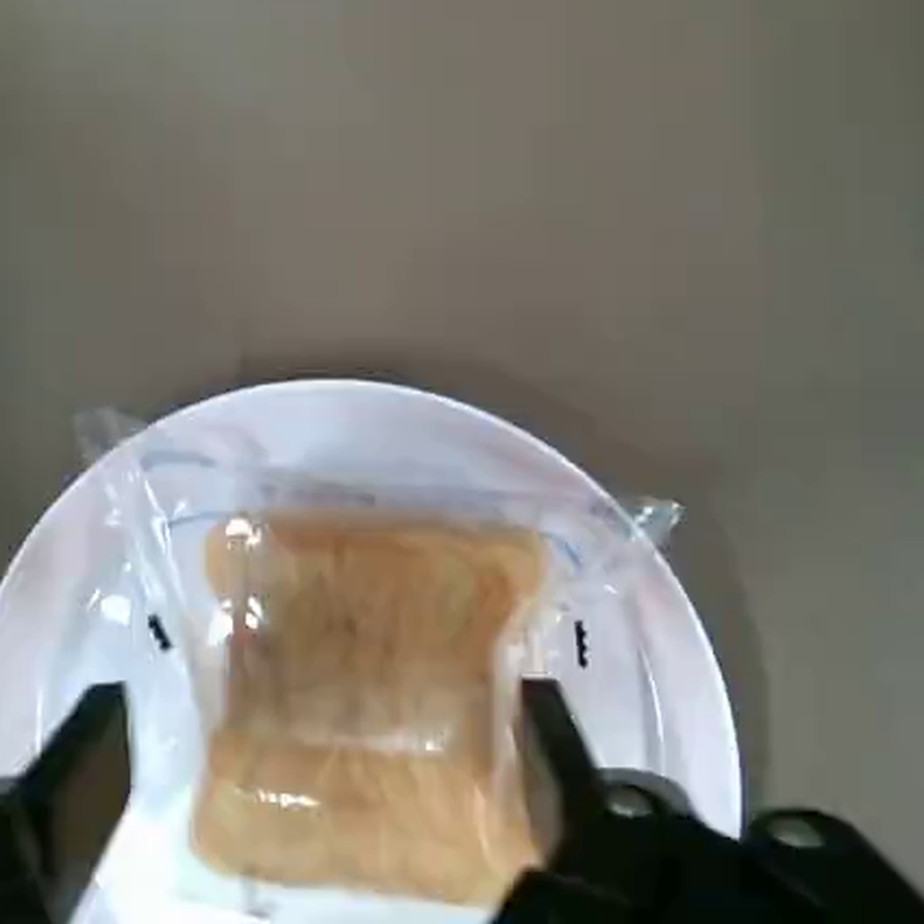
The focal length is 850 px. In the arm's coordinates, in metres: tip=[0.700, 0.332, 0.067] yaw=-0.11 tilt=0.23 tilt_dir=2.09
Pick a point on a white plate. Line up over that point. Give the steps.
White plate: pixel (42, 642)
Spot straight below the gripper: (361, 656)
Gap right in the image ≈ -0.087 m
Gap up in the image ≈ -0.003 m
Image right, in the arm's axes = (cos(yaw), sin(yaw)) = (cos(-0.11), sin(-0.11)) = (0.994, -0.110)
Image up, in the arm's axes = (-sin(yaw), cos(yaw)) = (0.110, 0.994)
Move = gap right × image right + gap up × image up = -0.087 × (0.994, -0.110) + (-0.003) × (0.110, 0.994) = (-0.087, 0.007) m
Goal = tip + move = (0.700, 0.332) + (-0.087, 0.007) = (0.613, 0.339) m
Length of the move = √((-0.087)² + 0.007²) = 0.087 m
Lined up already (within 0.02 m)? 0.087 ≥ 0.02, so no
